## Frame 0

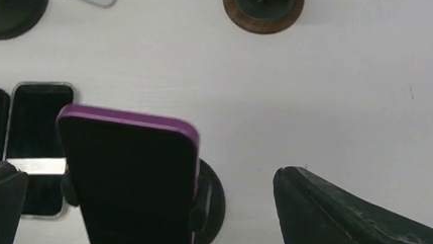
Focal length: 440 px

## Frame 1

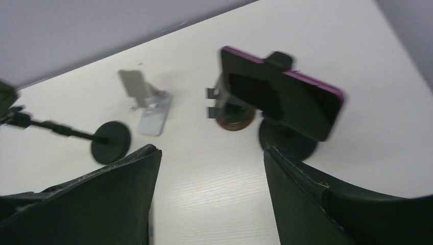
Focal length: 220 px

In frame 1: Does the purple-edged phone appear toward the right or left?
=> Right.
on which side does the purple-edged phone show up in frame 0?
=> Left.
